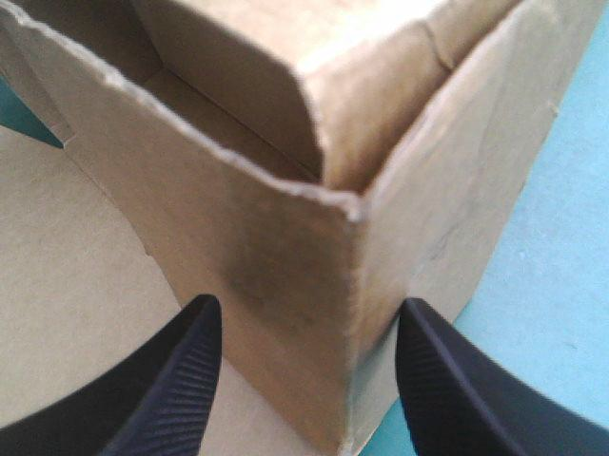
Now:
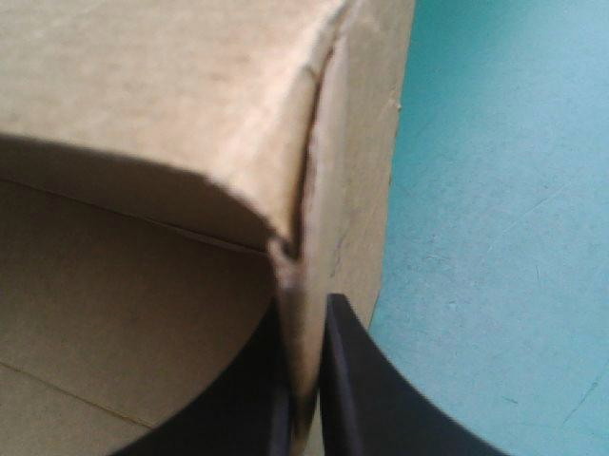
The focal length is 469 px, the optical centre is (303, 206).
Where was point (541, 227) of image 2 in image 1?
out of view
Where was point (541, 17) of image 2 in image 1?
out of view
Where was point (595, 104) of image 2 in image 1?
out of view
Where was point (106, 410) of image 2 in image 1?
hidden
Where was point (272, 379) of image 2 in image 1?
on the gripper
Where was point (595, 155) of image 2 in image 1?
out of view
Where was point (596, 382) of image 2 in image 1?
out of view
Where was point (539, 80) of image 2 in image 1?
out of view
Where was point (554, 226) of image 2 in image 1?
out of view
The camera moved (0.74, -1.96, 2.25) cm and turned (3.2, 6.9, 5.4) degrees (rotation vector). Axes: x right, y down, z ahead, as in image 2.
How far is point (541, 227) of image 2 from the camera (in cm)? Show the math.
Same point in image 1: out of view, so can't triangulate
Depth by eye: about 25.4 cm
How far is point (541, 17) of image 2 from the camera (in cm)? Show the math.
Same point in image 1: out of view, so can't triangulate
Depth by eye: about 33.4 cm
